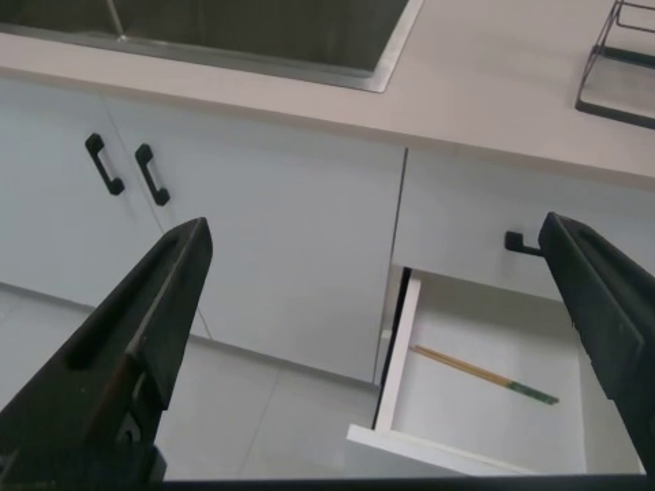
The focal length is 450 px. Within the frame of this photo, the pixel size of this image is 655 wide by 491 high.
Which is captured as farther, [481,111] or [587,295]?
[481,111]

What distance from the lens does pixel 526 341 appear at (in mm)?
719

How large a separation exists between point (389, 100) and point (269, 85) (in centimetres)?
12.8

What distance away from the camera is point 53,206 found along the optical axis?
0.728 meters

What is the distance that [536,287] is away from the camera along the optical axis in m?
0.567

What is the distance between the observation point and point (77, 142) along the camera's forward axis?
1.928 ft

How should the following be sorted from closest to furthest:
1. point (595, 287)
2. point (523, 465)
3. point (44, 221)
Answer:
point (595, 287), point (523, 465), point (44, 221)

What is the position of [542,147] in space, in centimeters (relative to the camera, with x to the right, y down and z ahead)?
(19.9, -9.1, 40.2)

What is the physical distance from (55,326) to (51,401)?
1.185 m

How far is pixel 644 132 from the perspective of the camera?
0.420m

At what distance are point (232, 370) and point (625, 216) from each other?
2.670ft

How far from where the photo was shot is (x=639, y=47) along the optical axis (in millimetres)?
557

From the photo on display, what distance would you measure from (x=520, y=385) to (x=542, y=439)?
82 millimetres

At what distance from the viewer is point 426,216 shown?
522 mm

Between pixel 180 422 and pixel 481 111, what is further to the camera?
pixel 180 422

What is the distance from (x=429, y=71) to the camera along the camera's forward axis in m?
0.483

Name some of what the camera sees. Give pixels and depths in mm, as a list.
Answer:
- pulled-out drawer (457, 423): 643 mm

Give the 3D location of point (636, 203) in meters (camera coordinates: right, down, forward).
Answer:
(0.306, -0.041, 0.424)
